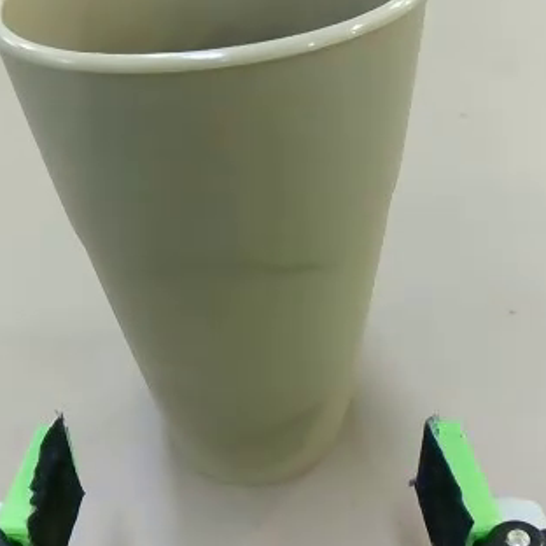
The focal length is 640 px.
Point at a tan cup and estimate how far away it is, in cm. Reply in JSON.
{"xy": [210, 67], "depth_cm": 8.7}
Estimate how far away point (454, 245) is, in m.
0.275
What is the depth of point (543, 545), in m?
0.095
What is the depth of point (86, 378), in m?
0.240
